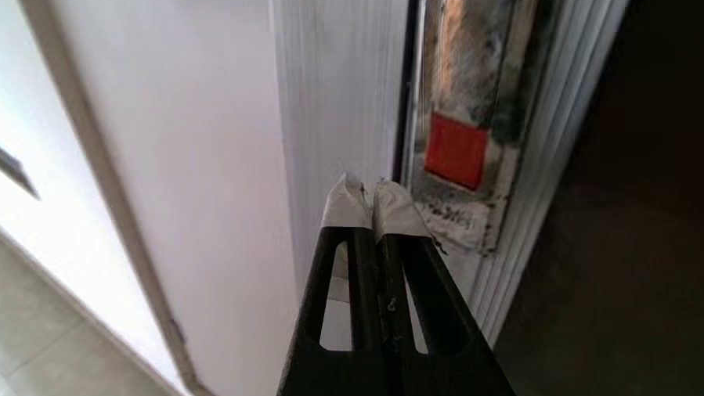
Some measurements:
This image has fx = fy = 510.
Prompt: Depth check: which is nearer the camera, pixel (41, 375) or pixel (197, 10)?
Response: pixel (197, 10)

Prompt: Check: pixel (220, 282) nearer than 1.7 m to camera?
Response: yes

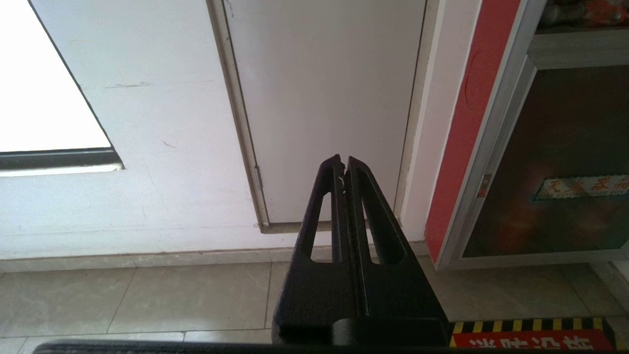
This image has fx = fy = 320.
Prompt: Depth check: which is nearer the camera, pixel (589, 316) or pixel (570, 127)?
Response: pixel (570, 127)

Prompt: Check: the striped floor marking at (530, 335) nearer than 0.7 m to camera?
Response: no

